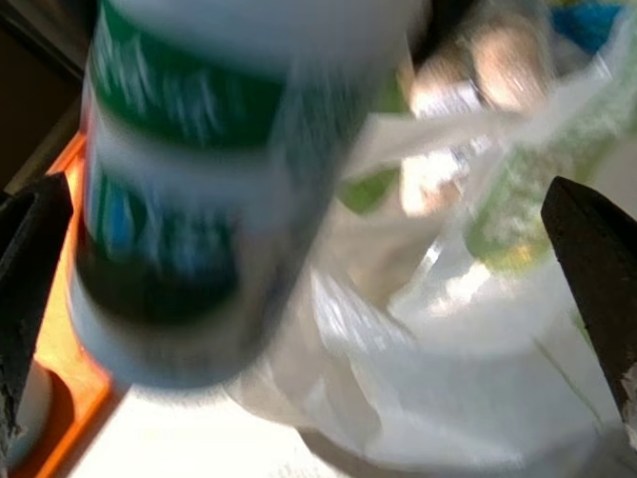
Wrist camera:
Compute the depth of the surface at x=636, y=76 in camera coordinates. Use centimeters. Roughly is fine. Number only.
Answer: 30
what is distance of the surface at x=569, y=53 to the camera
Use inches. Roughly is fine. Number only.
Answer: 16
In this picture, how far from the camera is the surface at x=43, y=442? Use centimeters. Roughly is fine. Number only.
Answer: 53
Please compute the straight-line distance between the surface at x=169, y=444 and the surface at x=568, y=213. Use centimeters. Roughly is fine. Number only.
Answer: 42
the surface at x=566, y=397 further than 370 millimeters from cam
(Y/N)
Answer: N.
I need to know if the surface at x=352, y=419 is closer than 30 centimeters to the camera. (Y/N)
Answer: Y.
